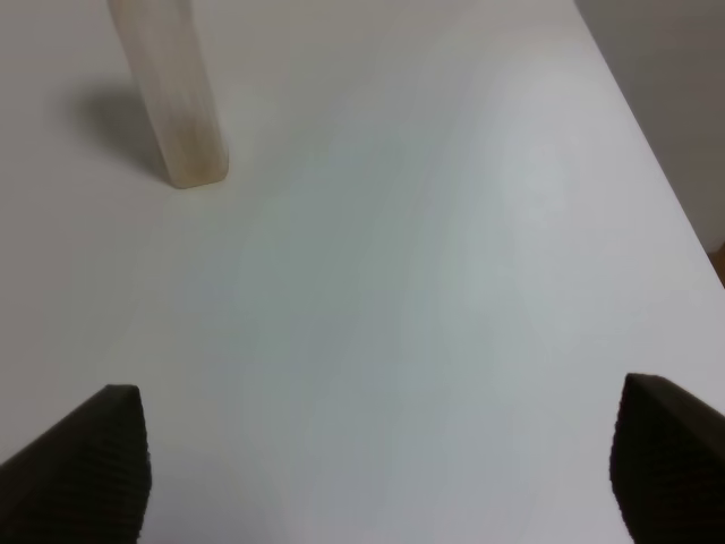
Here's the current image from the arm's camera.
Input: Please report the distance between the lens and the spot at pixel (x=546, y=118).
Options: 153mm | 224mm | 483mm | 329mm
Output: 483mm
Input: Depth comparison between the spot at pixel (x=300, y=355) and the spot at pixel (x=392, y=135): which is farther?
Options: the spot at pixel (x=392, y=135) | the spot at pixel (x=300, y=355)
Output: the spot at pixel (x=392, y=135)
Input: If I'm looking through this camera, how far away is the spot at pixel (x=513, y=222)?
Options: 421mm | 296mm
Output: 421mm
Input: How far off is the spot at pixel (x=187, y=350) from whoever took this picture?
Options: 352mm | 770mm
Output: 352mm
